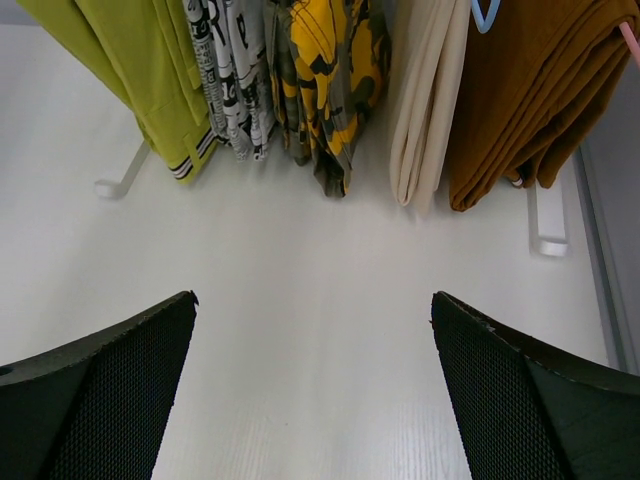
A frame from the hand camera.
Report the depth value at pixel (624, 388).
6.5 centimetres.
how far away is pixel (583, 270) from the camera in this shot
44.0 centimetres.
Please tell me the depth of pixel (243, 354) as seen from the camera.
41.7 centimetres.
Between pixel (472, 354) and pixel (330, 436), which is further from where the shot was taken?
Pixel (330, 436).
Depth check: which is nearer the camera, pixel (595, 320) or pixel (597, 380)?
Pixel (597, 380).
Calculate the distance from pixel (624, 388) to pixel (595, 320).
43.2 centimetres.
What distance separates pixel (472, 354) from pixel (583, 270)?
41.6 centimetres.
